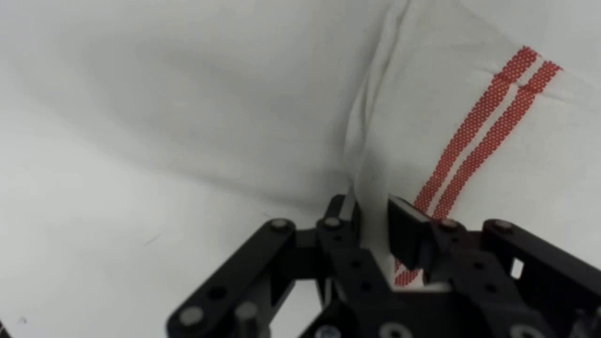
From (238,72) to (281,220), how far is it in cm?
8.1

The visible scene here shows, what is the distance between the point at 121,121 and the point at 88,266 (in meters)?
0.102

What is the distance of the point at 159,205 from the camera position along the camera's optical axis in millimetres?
201

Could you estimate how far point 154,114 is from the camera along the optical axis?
17.8cm

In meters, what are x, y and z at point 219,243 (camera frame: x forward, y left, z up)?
(0.210, 0.051, -0.045)

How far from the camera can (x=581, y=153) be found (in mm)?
186

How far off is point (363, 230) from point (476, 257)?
62 mm

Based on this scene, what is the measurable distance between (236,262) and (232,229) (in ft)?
0.342

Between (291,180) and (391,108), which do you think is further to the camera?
(291,180)

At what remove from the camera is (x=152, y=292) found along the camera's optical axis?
0.742 ft

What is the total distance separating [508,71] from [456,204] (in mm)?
76

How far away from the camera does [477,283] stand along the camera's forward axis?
88 millimetres

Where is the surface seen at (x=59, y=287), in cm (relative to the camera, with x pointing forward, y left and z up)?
(22.4, 15.8, -7.7)

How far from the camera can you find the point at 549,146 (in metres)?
0.184

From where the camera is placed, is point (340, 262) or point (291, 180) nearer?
point (340, 262)

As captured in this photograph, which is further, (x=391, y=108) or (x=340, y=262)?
(x=391, y=108)

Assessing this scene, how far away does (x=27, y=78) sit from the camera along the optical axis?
17.0cm

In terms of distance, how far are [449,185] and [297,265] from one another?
111 mm

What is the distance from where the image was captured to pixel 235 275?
99mm

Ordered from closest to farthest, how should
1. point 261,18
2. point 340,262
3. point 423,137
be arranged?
1. point 340,262
2. point 261,18
3. point 423,137

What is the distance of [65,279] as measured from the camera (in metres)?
0.222

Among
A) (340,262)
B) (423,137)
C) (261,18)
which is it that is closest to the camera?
(340,262)

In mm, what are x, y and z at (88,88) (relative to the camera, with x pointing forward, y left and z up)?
(172, 107, 41)
